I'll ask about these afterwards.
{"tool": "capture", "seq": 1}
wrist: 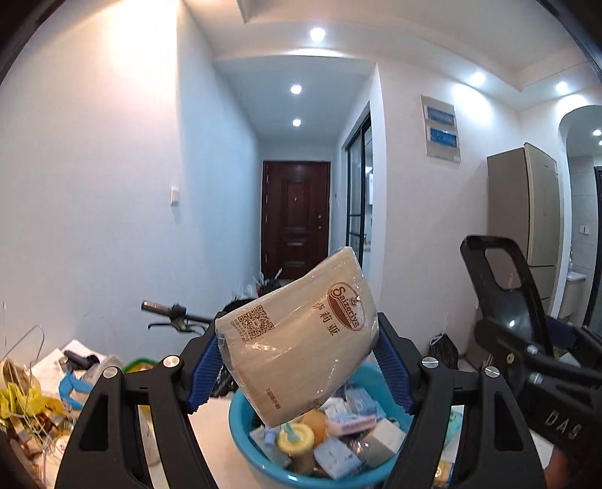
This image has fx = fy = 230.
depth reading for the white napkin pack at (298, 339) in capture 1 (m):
0.09
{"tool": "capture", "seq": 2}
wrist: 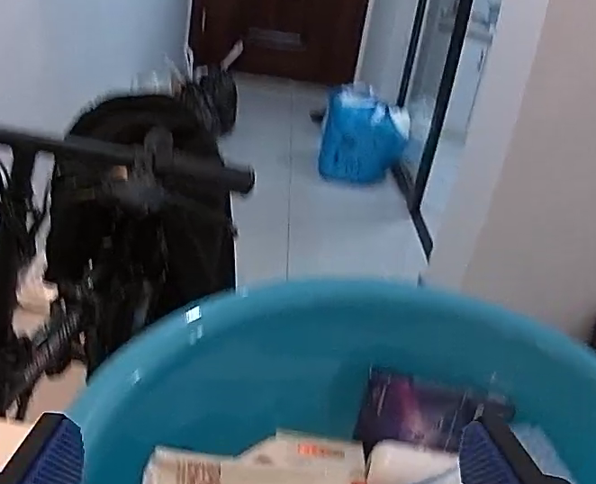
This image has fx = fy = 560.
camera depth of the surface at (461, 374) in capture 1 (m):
0.06
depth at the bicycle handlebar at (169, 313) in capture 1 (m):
0.60
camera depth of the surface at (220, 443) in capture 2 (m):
0.28
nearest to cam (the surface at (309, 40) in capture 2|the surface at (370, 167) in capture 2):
surface at (370, 167) in capture 2
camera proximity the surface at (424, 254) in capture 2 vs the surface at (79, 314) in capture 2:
surface at (79, 314) in capture 2
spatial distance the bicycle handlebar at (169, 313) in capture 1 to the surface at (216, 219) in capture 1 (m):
1.34
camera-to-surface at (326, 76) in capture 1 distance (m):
1.56
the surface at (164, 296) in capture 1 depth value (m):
1.03
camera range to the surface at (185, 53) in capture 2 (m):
3.32
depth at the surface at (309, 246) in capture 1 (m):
4.03
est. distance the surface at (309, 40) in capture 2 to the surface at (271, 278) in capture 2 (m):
2.38
